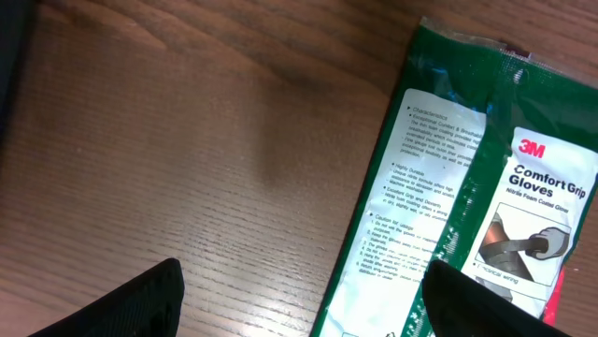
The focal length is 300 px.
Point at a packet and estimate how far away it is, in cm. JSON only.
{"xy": [478, 190], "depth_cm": 18.0}
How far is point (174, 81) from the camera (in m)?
0.188
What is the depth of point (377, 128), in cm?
19.4
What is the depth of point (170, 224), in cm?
19.5
